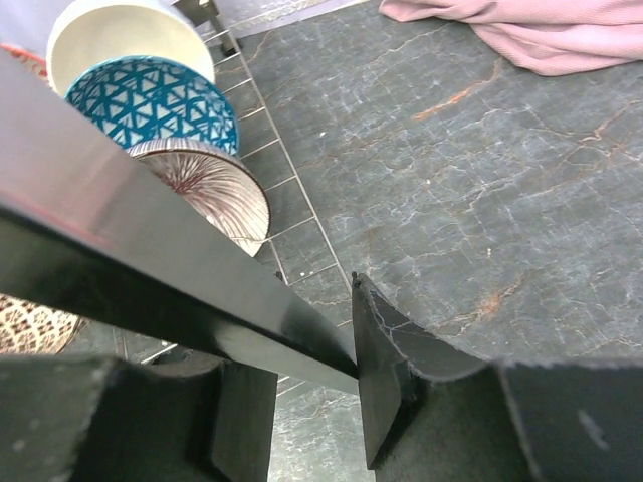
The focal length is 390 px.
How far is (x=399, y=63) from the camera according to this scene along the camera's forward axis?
360mm

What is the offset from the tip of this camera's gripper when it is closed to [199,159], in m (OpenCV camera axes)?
(-0.080, -0.073, 0.113)

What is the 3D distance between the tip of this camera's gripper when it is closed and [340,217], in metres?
0.169

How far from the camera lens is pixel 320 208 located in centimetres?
32.2

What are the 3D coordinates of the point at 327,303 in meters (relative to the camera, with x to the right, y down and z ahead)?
(0.004, 0.045, 0.289)

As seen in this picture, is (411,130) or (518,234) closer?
(518,234)

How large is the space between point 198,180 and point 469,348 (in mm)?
216

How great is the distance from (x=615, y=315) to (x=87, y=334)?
0.394 metres

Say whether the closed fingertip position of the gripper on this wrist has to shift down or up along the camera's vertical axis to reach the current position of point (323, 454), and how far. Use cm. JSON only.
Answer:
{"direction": "down", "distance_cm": 11.9}

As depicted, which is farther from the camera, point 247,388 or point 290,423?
point 290,423

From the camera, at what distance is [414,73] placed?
0.352 meters

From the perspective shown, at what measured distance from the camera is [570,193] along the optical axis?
0.897 ft

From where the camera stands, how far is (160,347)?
1.020ft

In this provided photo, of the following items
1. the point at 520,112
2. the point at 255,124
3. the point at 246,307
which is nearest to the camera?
the point at 246,307

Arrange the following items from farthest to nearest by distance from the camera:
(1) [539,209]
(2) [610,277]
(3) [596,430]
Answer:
(1) [539,209], (2) [610,277], (3) [596,430]

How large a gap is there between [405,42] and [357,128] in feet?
0.340

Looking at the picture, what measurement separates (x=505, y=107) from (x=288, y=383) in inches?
10.68

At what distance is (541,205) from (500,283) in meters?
0.066

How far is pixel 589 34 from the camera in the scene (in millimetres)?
296

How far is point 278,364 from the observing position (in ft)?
0.292

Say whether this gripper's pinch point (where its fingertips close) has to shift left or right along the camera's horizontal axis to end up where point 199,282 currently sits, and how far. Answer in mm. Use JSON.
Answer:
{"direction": "left", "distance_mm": 17}

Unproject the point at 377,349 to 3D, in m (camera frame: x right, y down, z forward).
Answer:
(0.012, 0.023, 0.083)

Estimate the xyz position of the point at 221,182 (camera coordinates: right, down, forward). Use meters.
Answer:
(-0.072, -0.043, 0.281)

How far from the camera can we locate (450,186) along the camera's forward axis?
299mm

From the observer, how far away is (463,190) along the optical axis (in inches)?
11.62

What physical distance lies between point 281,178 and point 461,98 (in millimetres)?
167

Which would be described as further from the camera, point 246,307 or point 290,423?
point 290,423
